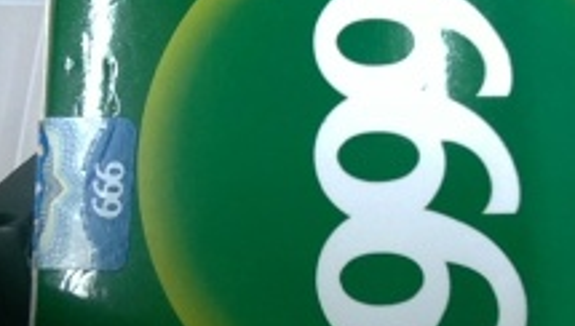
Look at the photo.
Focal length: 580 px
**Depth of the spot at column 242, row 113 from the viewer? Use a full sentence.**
The spot at column 242, row 113 lies at roughly 3 in from the camera.

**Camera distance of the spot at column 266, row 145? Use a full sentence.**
In this image, the depth of the spot at column 266, row 145 is roughly 3 in.

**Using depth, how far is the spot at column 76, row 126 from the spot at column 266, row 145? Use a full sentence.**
The distance separating the spot at column 76, row 126 and the spot at column 266, row 145 is roughly 1 in.

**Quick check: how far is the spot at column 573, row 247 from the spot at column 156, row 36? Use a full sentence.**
The real-world distance between the spot at column 573, row 247 and the spot at column 156, row 36 is approximately 2 in.

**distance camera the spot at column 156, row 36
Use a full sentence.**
Measured from the camera, the spot at column 156, row 36 is 3 in away.

